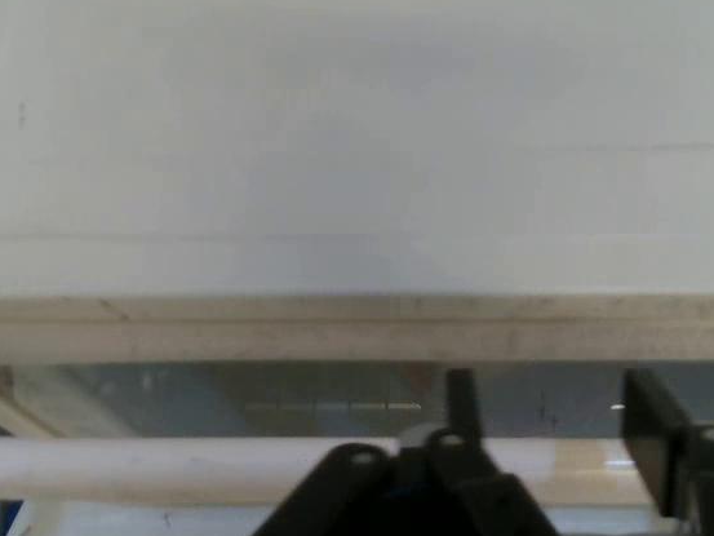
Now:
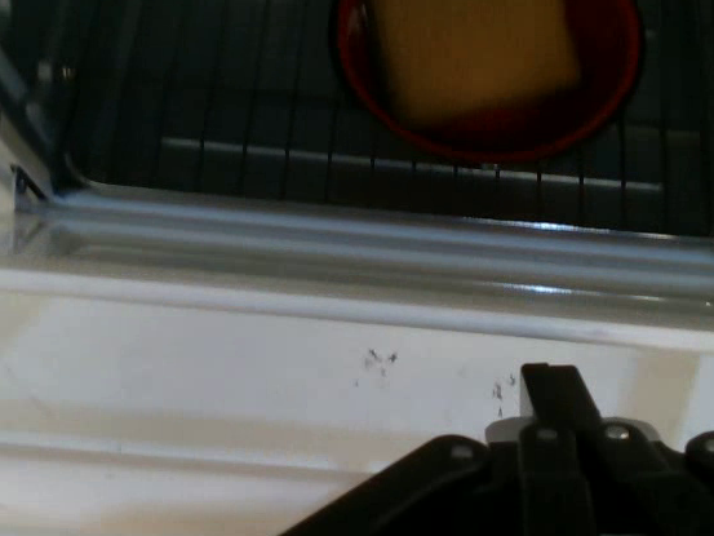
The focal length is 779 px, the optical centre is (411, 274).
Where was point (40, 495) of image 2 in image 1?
out of view
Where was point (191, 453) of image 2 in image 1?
out of view
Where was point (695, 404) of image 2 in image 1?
out of view
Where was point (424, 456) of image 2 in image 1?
on the gripper
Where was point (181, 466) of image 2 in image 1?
out of view
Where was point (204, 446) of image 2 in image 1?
out of view
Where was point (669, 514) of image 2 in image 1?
on the gripper
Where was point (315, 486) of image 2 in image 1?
out of view
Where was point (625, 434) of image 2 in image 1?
on the gripper
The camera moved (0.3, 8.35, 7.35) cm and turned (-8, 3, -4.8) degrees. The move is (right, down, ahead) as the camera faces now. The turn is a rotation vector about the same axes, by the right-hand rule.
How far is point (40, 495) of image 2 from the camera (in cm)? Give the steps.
Same point in image 1: out of view, so can't triangulate
Depth by eye: about 40.6 cm
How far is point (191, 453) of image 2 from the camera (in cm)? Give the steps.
Same point in image 1: out of view, so can't triangulate
Depth by eye: about 41.8 cm
